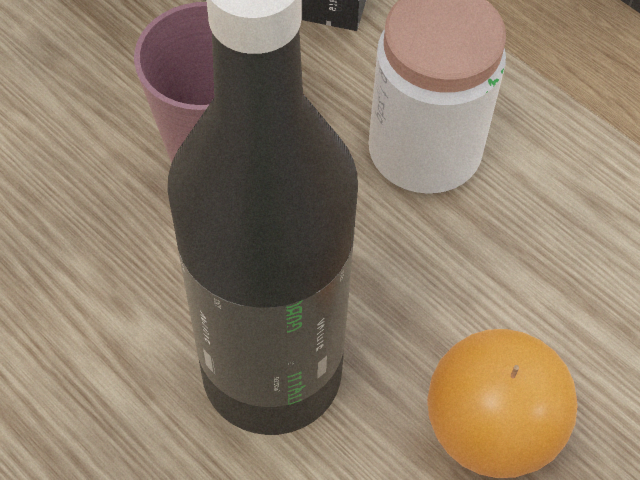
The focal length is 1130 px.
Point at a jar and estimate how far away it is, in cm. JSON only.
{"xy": [435, 91], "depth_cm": 58.2}
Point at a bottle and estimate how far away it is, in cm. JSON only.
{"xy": [264, 226], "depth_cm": 42.0}
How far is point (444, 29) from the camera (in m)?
0.587
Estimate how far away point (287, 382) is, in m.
0.534
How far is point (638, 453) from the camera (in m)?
0.591
